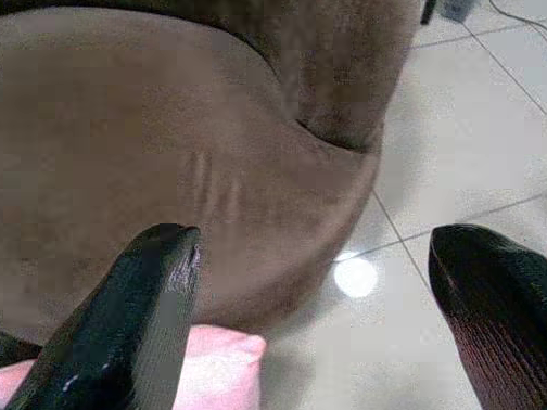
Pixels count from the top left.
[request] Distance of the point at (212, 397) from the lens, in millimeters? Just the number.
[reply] 439
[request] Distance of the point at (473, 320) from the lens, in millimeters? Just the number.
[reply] 82
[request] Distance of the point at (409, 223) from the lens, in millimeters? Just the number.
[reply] 934
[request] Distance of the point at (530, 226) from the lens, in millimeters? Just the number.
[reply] 934
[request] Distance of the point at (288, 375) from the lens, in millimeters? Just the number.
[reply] 769
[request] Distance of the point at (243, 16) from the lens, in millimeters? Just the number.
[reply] 643
